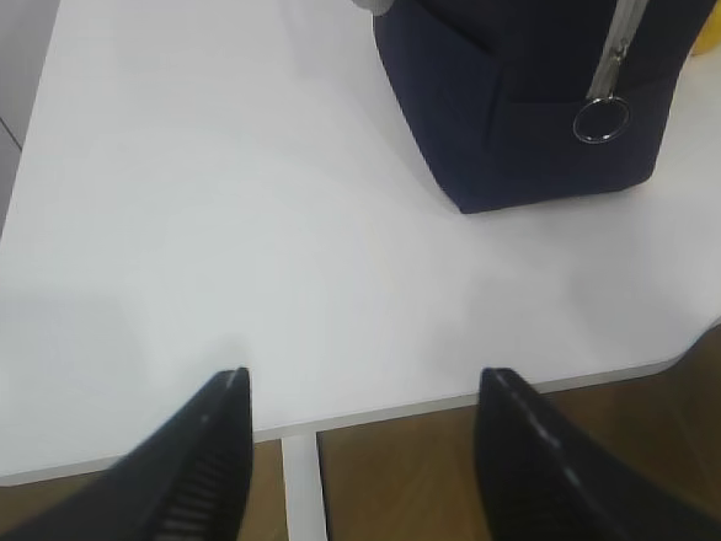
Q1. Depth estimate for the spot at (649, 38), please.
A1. It's roughly 0.357 m from the lens.

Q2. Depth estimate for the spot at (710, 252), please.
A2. It's roughly 0.449 m from the lens.

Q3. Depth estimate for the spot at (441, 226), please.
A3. It's roughly 0.464 m from the lens.

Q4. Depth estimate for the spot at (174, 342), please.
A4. It's roughly 0.409 m from the lens.

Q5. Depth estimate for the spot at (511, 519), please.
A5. It's roughly 0.100 m from the lens.

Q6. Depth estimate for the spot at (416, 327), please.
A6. It's roughly 0.415 m from the lens.

